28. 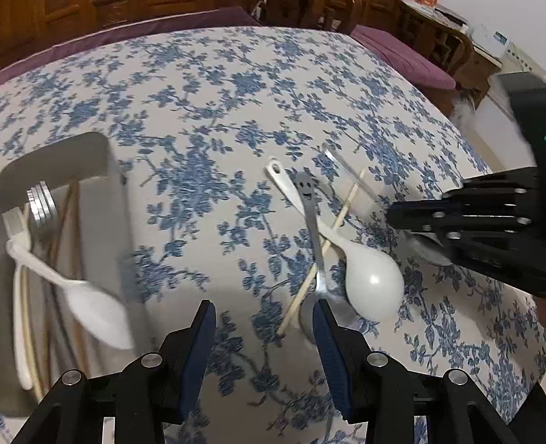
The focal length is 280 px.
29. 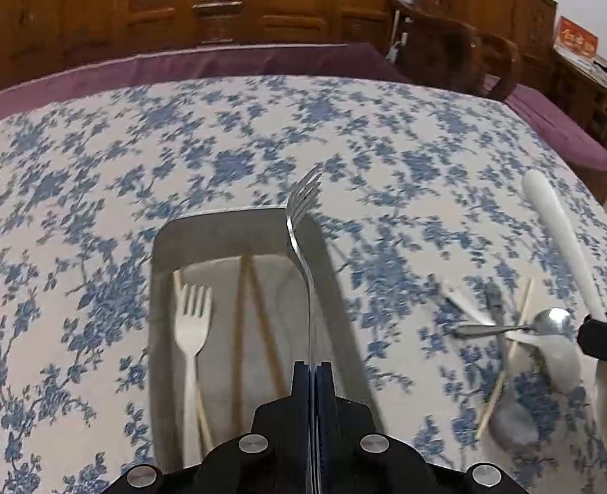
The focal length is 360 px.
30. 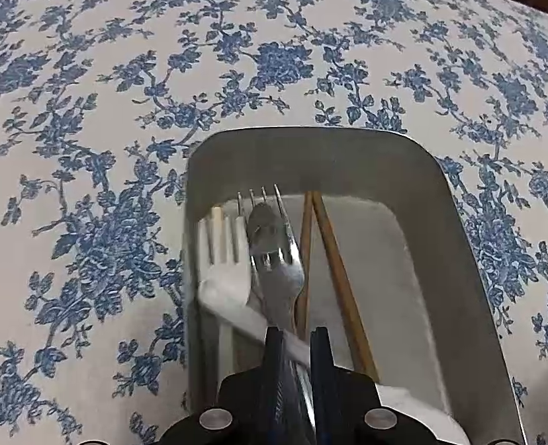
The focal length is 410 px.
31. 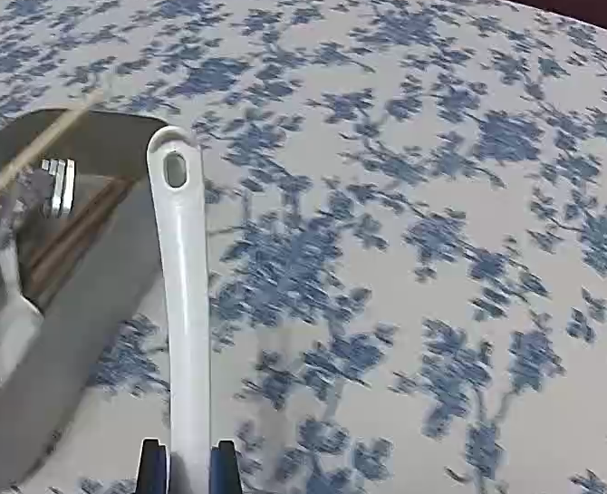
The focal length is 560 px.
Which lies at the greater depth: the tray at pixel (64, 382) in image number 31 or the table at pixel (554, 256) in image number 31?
table
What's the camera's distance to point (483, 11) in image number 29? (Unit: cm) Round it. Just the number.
108
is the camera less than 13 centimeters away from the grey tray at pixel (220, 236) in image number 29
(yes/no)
No.
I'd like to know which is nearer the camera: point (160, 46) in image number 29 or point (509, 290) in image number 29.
point (509, 290) in image number 29
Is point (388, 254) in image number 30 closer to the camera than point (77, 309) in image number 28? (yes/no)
No.
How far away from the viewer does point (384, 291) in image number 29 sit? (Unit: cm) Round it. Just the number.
30
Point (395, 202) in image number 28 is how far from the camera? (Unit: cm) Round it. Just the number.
21
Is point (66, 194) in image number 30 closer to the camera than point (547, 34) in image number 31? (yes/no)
Yes.
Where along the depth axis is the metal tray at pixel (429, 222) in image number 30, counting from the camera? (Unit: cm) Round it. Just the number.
20
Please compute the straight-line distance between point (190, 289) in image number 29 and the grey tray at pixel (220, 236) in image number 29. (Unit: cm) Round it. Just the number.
5
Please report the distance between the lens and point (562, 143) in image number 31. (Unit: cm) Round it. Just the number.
37
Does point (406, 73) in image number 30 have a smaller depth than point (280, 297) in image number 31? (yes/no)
No.
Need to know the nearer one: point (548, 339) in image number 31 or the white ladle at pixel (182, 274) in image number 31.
white ladle at pixel (182, 274) in image number 31
